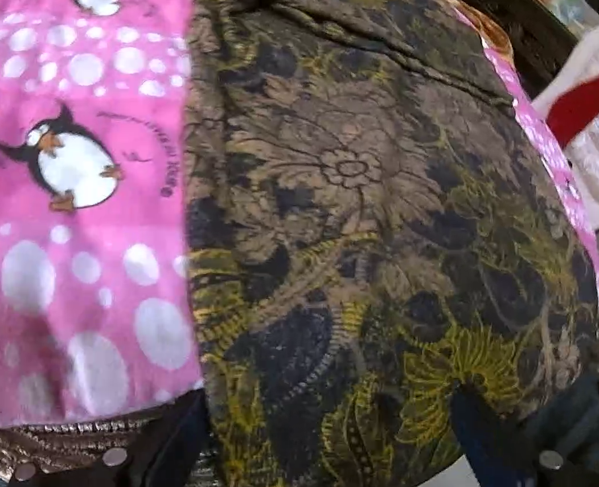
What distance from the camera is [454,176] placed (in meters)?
0.229

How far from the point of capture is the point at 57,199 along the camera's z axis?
0.098 metres

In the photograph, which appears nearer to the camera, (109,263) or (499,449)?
(499,449)

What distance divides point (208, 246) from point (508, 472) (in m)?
0.110

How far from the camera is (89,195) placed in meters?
0.106

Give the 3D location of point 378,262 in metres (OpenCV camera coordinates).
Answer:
(0.035, 0.008, 0.153)

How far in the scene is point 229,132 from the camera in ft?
0.484

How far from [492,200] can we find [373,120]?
0.115 metres

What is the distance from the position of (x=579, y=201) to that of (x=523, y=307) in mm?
526

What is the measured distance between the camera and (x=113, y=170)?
11.6cm

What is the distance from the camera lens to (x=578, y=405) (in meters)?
0.246

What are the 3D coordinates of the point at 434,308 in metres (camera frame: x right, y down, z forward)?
(0.065, 0.030, 0.158)

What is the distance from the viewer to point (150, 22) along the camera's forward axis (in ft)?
0.547

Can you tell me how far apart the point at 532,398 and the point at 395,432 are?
13.0cm

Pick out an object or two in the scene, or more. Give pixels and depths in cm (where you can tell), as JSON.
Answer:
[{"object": "brown patterned cloth", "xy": [360, 223], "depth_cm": 15.8}, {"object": "pink blanket", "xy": [35, 200]}]

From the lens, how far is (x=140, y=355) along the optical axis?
94 millimetres

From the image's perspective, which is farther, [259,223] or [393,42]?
[393,42]

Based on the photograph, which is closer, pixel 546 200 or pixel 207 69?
pixel 207 69
